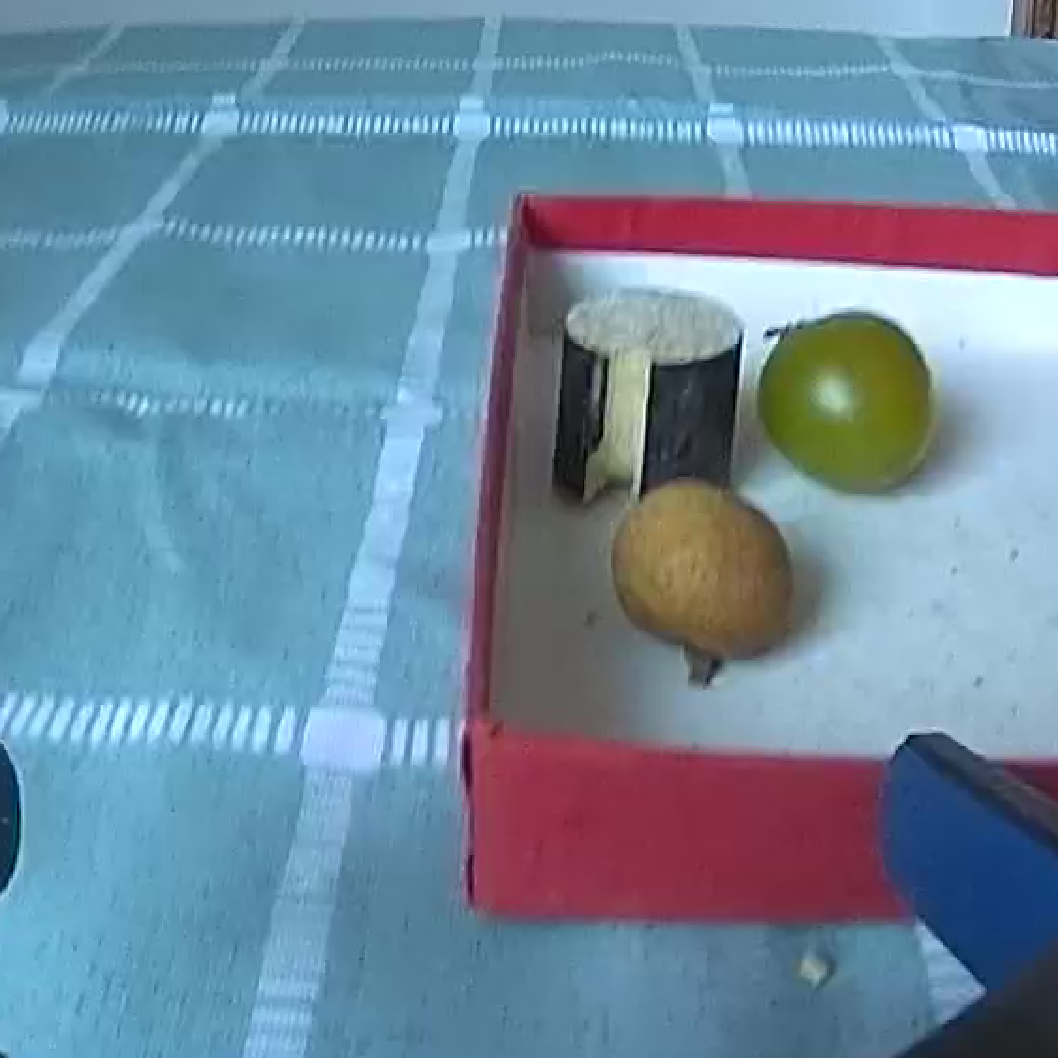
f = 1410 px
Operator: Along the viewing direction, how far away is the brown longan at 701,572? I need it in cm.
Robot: 21.3 centimeters
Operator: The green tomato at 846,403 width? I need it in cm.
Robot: 3.4 centimeters
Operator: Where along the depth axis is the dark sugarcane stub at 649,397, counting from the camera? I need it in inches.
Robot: 9.6 inches
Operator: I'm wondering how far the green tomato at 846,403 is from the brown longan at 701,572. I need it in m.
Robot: 0.056 meters
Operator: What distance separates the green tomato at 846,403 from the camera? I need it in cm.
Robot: 24.9 centimeters
